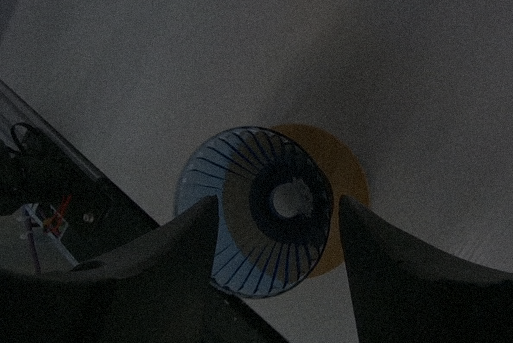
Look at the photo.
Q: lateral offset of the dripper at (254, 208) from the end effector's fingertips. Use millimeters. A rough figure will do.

Approximately 18 mm left.

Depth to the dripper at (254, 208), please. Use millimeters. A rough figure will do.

Depth: 255 mm.

